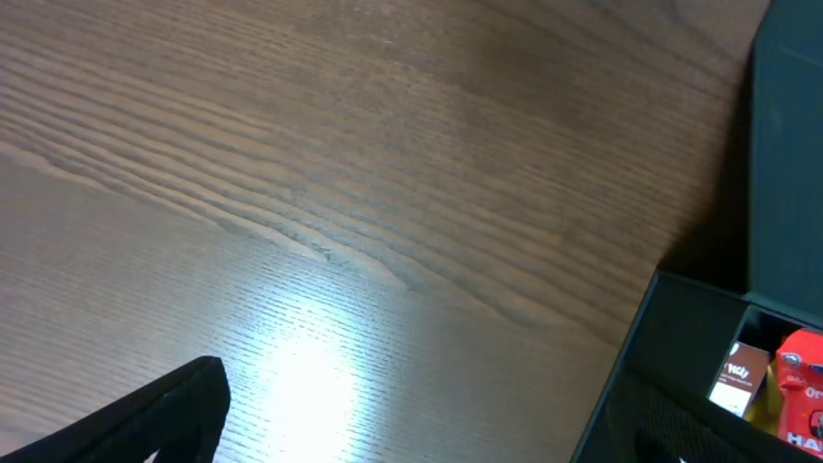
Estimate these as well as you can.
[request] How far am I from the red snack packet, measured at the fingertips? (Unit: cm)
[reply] Approximately 30.0 centimeters.
